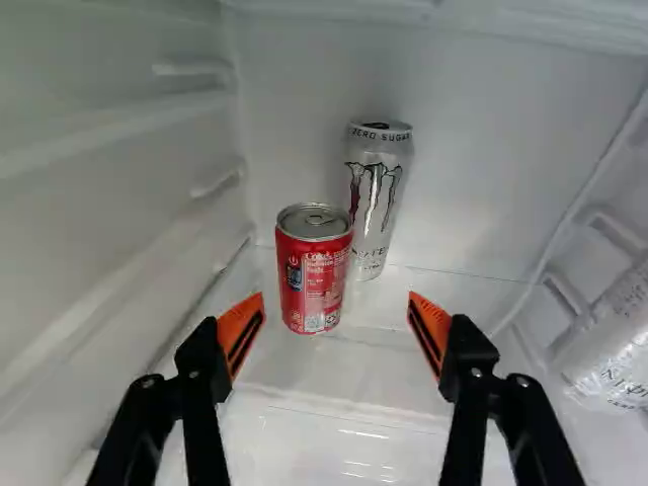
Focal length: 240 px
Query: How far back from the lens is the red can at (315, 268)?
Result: The depth is 16.4 cm.
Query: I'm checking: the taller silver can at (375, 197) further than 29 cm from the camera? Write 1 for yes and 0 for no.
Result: 0
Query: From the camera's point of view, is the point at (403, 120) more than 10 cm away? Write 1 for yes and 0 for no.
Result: 1
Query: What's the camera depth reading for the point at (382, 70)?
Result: It's about 20.9 cm away.
